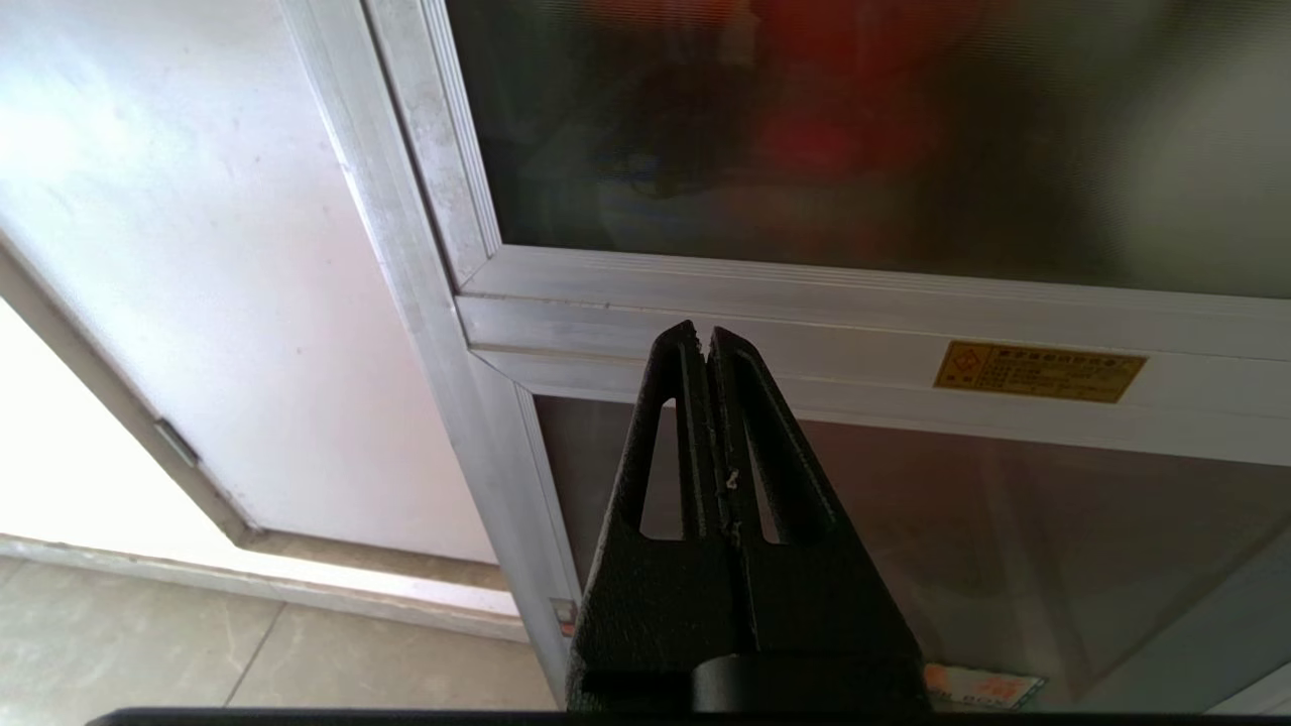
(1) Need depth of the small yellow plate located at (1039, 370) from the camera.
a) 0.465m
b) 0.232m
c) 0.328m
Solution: c
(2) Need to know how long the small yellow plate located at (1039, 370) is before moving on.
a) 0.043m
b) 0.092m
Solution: b
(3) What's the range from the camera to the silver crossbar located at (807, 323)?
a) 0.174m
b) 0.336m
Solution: b
